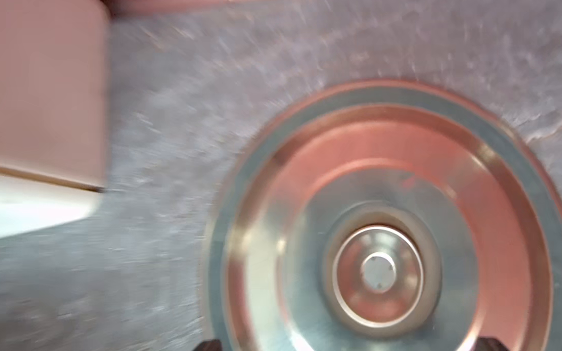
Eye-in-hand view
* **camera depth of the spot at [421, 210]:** 22 cm.
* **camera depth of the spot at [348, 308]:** 23 cm.
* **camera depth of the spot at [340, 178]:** 25 cm.
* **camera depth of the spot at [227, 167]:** 29 cm.
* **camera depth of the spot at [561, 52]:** 23 cm.
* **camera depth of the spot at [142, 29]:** 34 cm.
